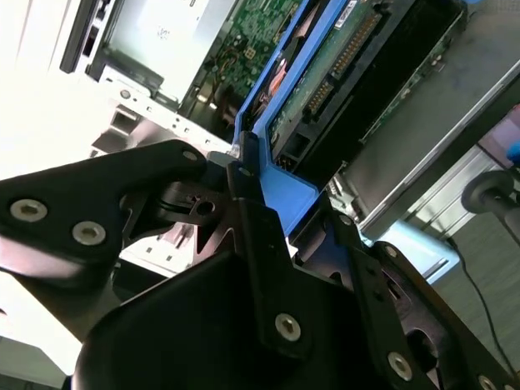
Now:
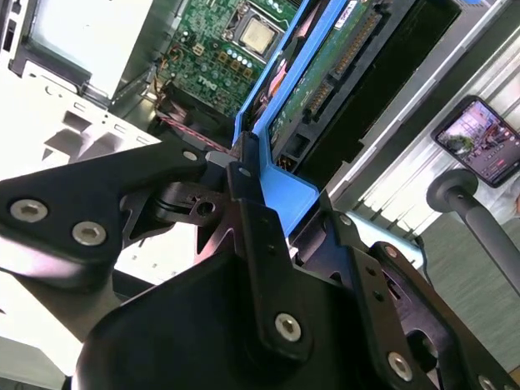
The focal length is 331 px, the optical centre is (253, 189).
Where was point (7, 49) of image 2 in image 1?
[87, 54]
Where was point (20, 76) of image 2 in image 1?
[97, 80]
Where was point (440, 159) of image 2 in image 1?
[477, 161]
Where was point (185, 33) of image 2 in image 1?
[238, 37]
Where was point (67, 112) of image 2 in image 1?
[118, 115]
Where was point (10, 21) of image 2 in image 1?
[92, 27]
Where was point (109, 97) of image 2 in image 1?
[179, 100]
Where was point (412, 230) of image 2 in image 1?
[444, 231]
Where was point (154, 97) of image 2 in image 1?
[205, 100]
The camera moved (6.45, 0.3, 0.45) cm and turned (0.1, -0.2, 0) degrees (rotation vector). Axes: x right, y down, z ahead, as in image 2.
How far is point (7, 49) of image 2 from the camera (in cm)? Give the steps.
Match in image 1: (87, 54)
Lens distortion: small
Corrected for the turn = (87, 54) rotated by (-0.1, 0.2, 0) degrees = (89, 55)
Parallax in x = 89 − 7 = 82 px
Pixels from centre = 89 − 253 = -164 px
Depth = (focal length × move right − pixels from centre × move ahead) / parallax = (331 × 6.45 − (-164) × 0.45) / 82 = (2134.95 − (-73.8)) / 82 = 2208.75 / 82 = 26.9 cm
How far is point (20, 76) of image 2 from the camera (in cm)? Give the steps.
Match in image 1: (97, 80)
Lens distortion: small
Corrected for the turn = (97, 80) rotated by (-0.1, 0.2, 0) degrees = (98, 81)
Parallax in x = 98 − 20 = 78 px
Pixels from centre = 98 − 253 = -155 px
Depth = (focal length × move right − pixels from centre × move ahead) / parallax = (331 × 6.45 − (-155) × 0.45) / 78 = (2134.95 − (-69.75)) / 78 = 2204.7 / 78 = 28.3 cm
